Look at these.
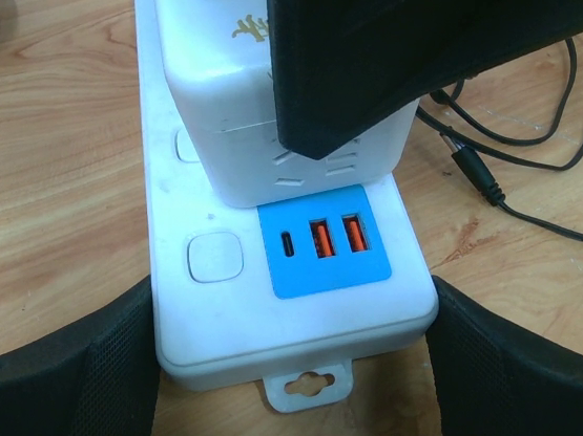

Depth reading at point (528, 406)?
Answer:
0.077m
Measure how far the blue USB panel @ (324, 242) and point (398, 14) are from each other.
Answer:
0.070m
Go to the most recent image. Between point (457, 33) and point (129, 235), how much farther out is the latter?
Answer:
0.090m
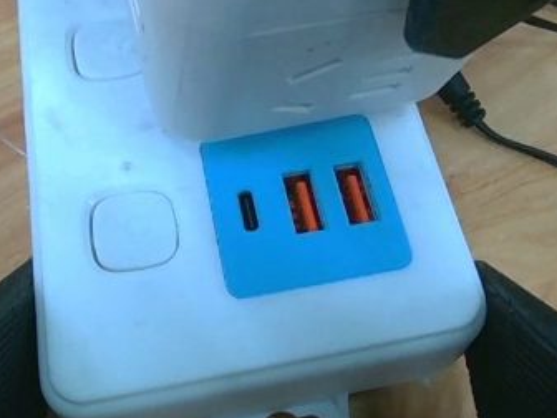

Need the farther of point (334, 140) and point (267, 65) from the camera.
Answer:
point (334, 140)
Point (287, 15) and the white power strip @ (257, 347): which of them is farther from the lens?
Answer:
the white power strip @ (257, 347)
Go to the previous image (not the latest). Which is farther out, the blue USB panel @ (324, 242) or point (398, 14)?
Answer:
the blue USB panel @ (324, 242)
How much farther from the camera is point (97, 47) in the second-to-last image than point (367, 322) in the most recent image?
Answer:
0.092m
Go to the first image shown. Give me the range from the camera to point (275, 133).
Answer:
0.101m
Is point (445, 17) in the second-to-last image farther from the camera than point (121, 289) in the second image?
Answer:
nope
